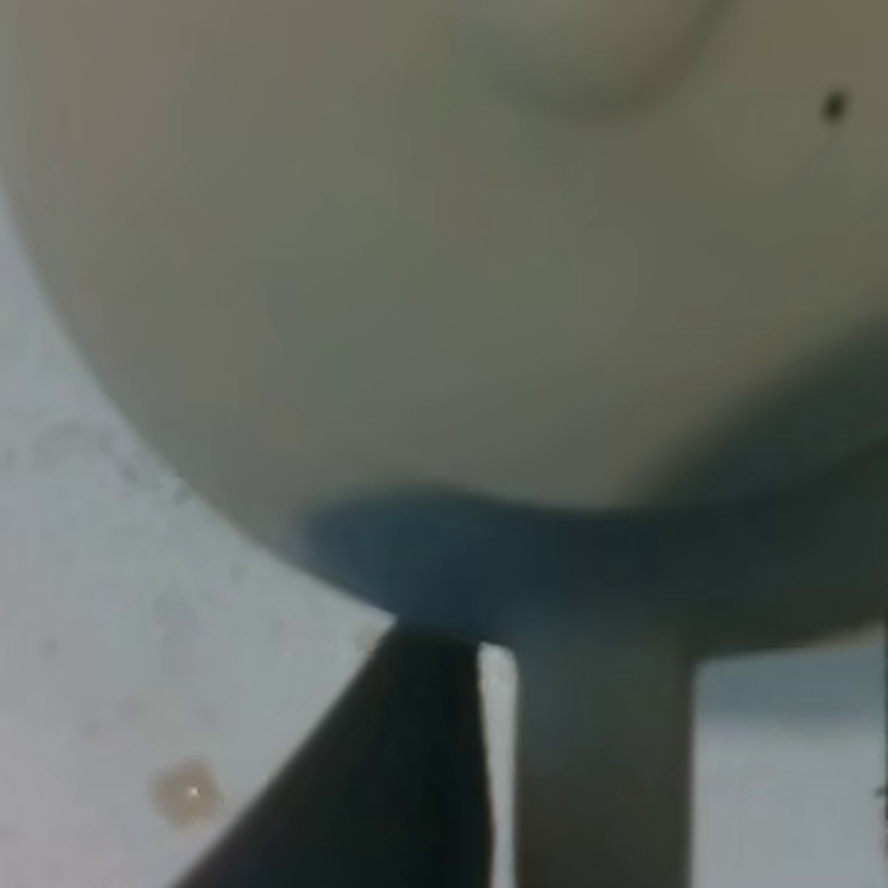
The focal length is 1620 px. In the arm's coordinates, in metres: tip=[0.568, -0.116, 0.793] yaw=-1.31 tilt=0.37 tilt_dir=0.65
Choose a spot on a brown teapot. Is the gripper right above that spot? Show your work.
Brown teapot: pixel (553, 81)
Spot straight below the gripper: (646, 671)
Gap right in the picture: about -0.007 m
Gap up in the picture: about 0.043 m
Picture right, in the arm's axes = (cos(yaw), sin(yaw)) = (cos(-1.31), sin(-1.31)) = (0.258, -0.966)
Picture up, in the arm's axes = (-sin(yaw), cos(yaw)) = (0.966, 0.258)
Move = gap right * picture right + gap up * picture up = -0.007 * (0.258, -0.966) + 0.043 * (0.966, 0.258) = (0.040, 0.018) m
Goal = tip + move = (0.568, -0.116) + (0.040, 0.018) = (0.608, -0.098) m
Length of the move = sqrt(0.040^2 + 0.018^2) = 0.044 m
Lined up (within 0.02 m)? 0.044 >= 0.02, so no
